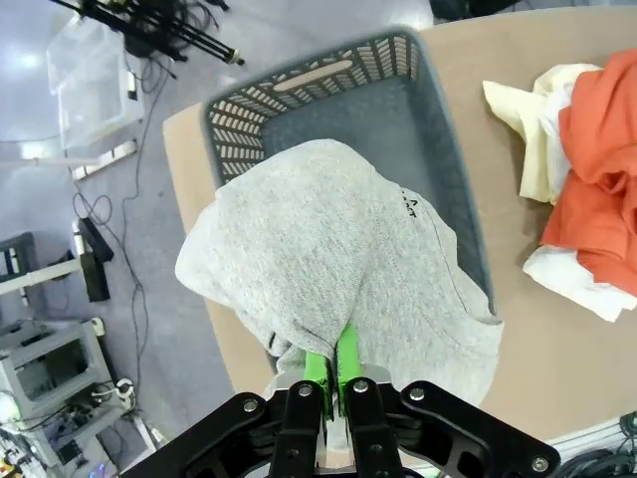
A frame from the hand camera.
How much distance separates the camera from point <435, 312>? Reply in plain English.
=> The depth of point <435, 312> is 0.168 m.
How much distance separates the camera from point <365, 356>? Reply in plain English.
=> The depth of point <365, 356> is 0.158 m.
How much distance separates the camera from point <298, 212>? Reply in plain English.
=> The depth of point <298, 212> is 0.156 m.
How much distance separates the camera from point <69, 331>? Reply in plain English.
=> The depth of point <69, 331> is 1.549 m.
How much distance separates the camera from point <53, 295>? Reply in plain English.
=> The depth of point <53, 295> is 1.915 m.
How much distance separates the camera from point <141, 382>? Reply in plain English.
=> The depth of point <141, 382> is 1.773 m.
